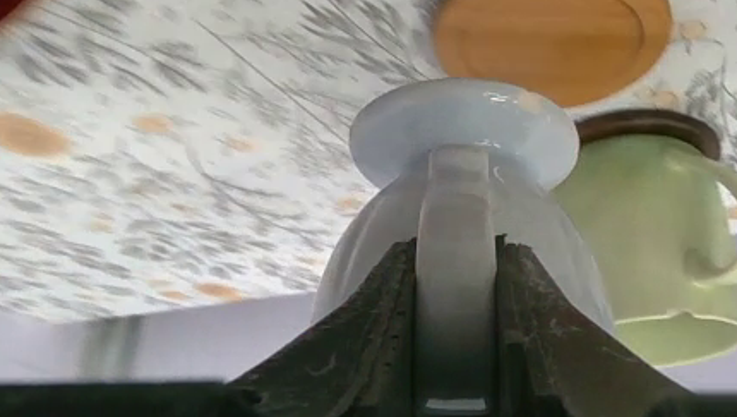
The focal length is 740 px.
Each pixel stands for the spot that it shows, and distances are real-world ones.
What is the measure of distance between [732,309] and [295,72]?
20.3cm

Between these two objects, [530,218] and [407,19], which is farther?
[407,19]

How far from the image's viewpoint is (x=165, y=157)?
0.391 m

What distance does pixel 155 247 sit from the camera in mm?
502

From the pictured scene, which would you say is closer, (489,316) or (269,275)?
(489,316)

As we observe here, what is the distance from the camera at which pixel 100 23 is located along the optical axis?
0.294m

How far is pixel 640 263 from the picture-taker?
0.286 meters

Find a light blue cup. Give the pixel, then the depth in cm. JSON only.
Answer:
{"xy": [460, 151], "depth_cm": 18.4}

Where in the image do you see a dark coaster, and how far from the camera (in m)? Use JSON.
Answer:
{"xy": [652, 127], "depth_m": 0.318}

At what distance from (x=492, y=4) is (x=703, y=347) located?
0.187 metres

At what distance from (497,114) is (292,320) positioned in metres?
0.465

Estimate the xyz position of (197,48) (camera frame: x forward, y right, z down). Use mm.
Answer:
(304, -66, -64)

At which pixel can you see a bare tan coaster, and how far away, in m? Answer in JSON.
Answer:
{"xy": [554, 24], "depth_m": 0.262}

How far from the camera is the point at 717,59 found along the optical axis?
0.279 m

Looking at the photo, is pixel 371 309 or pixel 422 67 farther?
pixel 422 67

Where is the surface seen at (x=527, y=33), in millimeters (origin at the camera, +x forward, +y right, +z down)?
(267, 60, -65)

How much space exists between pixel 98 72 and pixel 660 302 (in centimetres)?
24.9

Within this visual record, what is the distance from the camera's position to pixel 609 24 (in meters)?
0.259

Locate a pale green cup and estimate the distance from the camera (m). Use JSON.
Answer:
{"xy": [648, 246], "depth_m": 0.288}

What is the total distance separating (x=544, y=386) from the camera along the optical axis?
0.241 feet

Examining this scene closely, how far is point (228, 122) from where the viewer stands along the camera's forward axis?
355mm
